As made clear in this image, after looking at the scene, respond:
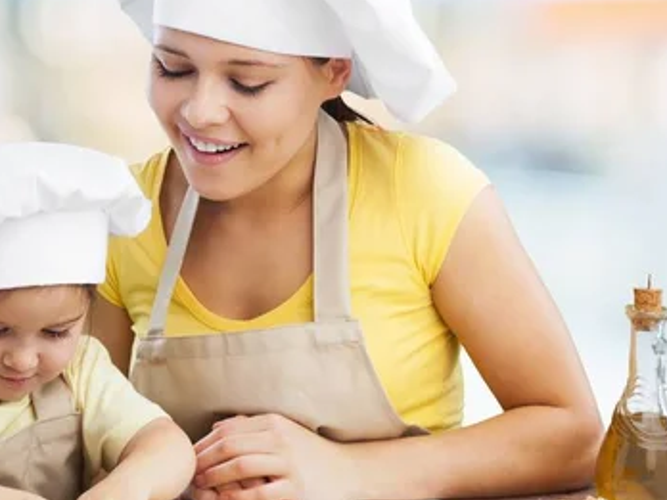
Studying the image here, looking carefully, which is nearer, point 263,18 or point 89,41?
point 263,18

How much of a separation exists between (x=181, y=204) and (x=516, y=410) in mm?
522

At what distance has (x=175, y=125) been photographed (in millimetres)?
1858

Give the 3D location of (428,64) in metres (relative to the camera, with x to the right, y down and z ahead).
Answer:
(0.11, -0.22, 1.84)

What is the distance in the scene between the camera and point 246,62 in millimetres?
1833

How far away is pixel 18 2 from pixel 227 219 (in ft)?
7.76

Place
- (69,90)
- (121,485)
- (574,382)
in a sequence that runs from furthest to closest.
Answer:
1. (69,90)
2. (574,382)
3. (121,485)

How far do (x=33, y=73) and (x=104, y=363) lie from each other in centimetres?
244

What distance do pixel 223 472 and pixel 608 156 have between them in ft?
11.0

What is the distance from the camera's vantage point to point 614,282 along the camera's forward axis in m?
4.97

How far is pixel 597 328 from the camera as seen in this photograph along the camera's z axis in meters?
4.99

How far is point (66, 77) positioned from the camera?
4256 mm

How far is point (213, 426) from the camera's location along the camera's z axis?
6.28 feet

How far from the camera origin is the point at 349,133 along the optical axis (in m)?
2.10

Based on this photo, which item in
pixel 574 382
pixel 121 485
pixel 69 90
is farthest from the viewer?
pixel 69 90

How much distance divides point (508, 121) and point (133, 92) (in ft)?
3.82

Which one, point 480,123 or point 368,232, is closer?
point 368,232

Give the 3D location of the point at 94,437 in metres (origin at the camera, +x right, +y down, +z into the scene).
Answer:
(-0.28, 0.22, 1.81)

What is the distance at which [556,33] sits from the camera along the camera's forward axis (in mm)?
4797

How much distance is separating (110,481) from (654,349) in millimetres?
594

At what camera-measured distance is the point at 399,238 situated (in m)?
1.99

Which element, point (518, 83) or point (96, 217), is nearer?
point (96, 217)

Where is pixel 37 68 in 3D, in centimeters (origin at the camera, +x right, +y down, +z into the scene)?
(-81, -50, 417)
